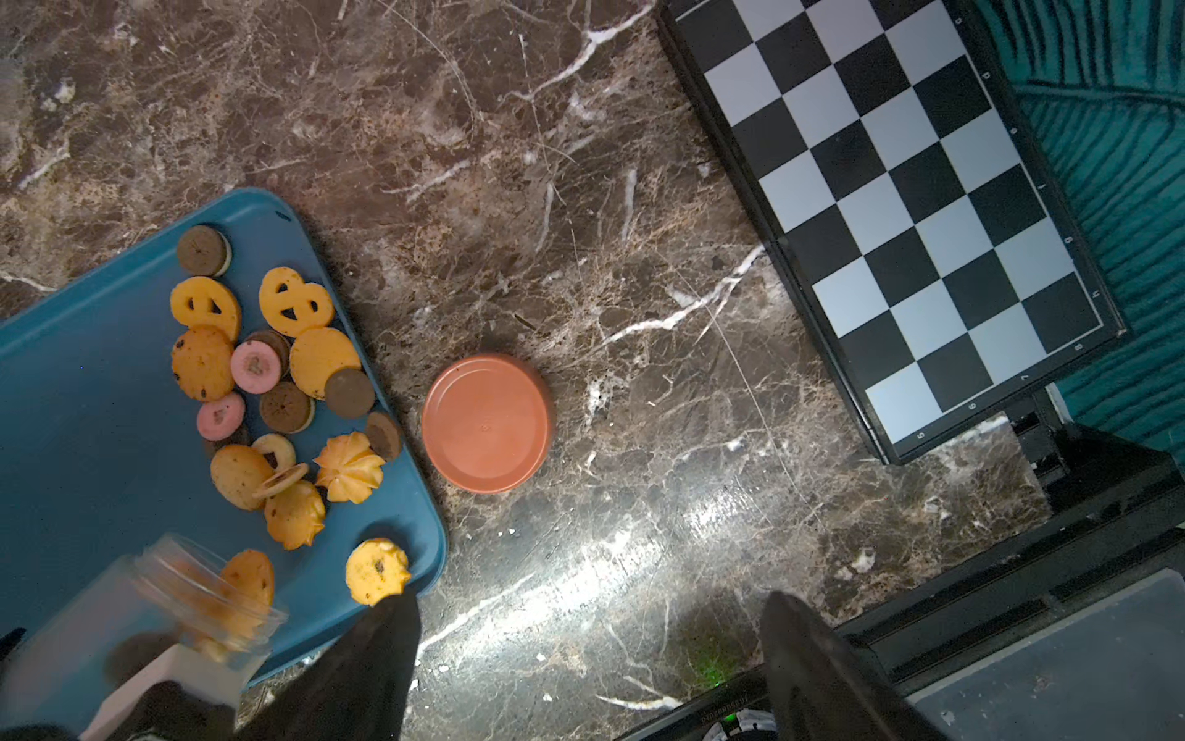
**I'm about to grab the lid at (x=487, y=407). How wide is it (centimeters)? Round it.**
8 centimetres

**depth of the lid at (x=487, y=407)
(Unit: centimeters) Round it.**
25 centimetres

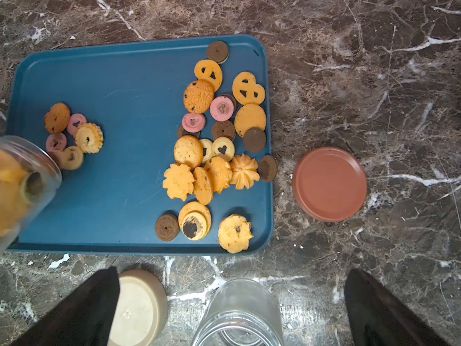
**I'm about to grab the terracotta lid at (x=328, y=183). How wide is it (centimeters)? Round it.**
8 centimetres

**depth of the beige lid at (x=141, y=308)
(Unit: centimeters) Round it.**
29 centimetres

